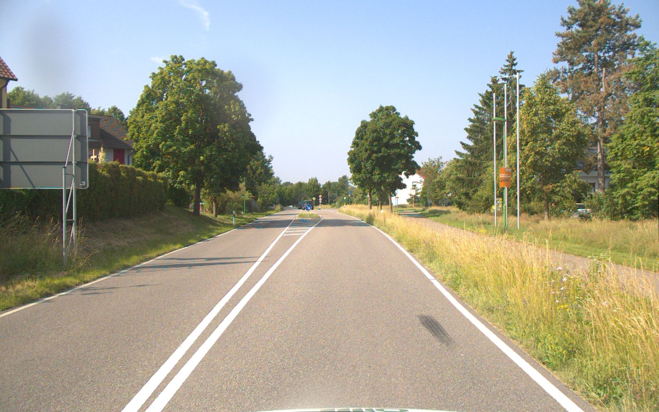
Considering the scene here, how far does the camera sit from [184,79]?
37787mm

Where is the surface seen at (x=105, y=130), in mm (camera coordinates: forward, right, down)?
(60834, -25205, -7486)

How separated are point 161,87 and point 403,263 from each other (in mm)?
25282

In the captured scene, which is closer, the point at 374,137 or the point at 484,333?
the point at 484,333

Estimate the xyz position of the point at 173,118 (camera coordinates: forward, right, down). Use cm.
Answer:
(3452, -1004, -497)

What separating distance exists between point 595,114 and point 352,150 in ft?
70.1

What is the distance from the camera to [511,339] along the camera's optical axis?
643 cm

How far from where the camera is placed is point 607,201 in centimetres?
2908

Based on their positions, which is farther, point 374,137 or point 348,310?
point 374,137

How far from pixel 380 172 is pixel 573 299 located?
148 feet

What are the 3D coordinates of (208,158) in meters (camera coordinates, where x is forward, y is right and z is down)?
(34.12, -7.80, -2.59)

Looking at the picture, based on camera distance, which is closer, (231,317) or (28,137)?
(231,317)

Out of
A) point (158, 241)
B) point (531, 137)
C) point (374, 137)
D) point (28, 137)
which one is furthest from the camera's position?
point (374, 137)

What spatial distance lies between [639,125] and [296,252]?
804 inches

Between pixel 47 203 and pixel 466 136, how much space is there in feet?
173

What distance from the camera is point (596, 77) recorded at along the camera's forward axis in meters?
40.7

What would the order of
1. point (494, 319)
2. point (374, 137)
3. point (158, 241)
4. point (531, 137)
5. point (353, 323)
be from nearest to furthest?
point (353, 323) < point (494, 319) < point (158, 241) < point (531, 137) < point (374, 137)

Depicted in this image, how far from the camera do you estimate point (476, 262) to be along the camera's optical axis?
9169 mm

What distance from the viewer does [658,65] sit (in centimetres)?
2736

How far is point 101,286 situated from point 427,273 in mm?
6718

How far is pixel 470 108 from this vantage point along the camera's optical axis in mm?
66483

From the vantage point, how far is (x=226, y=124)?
34.4m

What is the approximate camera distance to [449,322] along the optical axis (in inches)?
284
